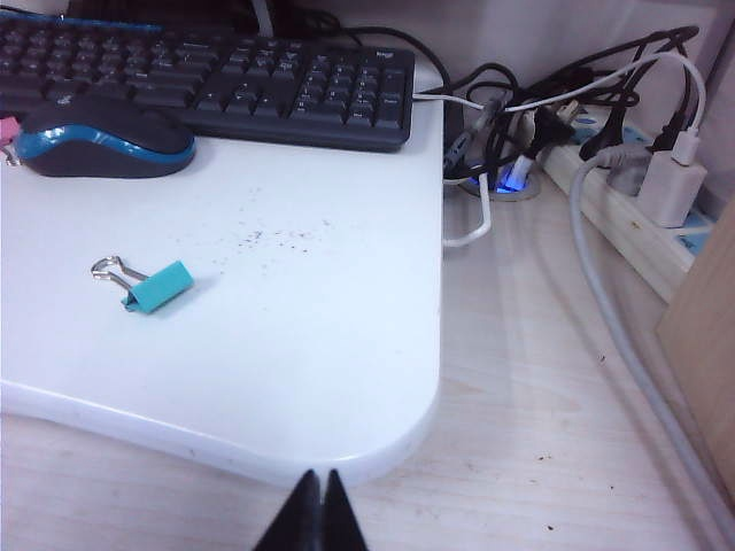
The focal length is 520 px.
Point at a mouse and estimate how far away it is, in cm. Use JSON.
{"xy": [77, 134], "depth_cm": 29.2}
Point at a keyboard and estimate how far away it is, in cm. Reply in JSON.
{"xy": [231, 85], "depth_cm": 37.8}
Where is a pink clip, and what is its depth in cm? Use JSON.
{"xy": [8, 125], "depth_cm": 34.0}
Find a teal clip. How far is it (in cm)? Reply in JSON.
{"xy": [156, 289], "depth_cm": 22.3}
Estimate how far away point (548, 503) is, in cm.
23.3
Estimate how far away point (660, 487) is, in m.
0.243
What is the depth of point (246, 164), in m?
0.336
